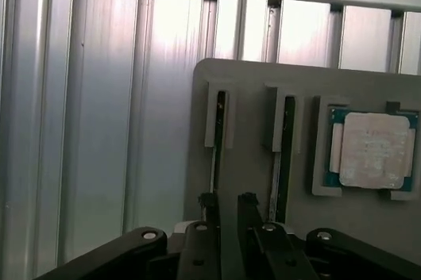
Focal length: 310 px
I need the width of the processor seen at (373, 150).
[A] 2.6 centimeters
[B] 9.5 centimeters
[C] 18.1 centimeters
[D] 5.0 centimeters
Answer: [D]
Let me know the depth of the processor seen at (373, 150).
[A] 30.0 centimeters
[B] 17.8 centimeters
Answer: [B]
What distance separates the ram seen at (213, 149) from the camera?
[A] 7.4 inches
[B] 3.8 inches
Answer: [A]
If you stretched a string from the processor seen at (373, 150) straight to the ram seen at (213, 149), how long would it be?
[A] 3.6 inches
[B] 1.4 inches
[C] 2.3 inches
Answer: [A]
